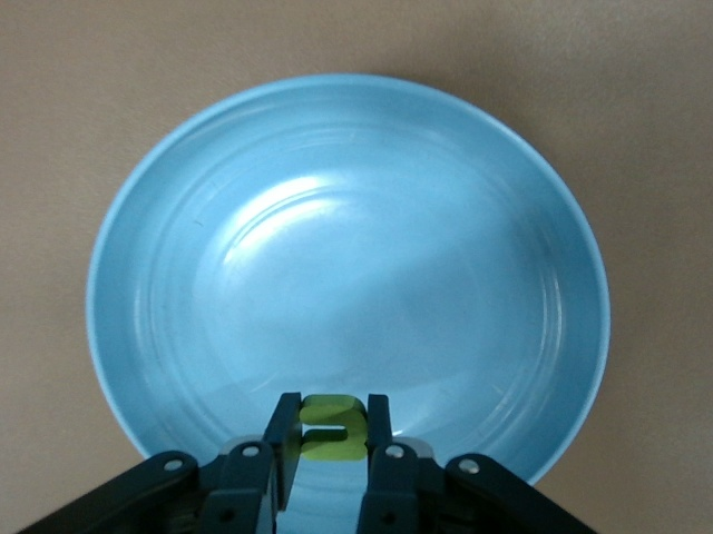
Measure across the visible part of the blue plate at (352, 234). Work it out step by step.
Physical span: about 18.7 cm
Edge pixels: (93, 256), (607, 288)
Span in the image = sqrt((607 - 93)^2 + (288 - 256)^2) = 515 px
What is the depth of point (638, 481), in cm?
21.2
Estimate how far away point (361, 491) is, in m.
0.206
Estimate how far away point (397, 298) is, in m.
0.183
